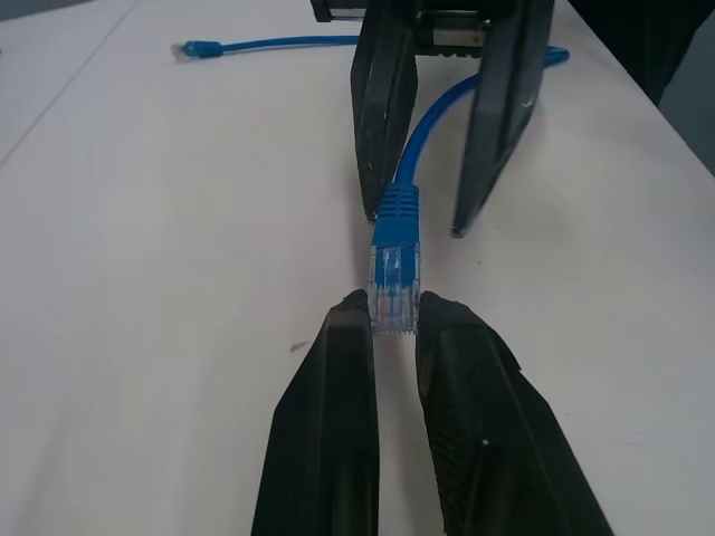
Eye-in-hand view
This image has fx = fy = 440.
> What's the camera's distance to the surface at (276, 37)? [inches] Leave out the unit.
12.6
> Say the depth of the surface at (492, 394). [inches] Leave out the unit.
2.6
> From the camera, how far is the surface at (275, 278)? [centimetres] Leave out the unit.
17.7
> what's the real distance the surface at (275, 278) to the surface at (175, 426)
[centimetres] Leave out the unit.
6.4
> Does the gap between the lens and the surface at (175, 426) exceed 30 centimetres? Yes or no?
No
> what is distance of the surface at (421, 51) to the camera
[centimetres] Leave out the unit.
13.5
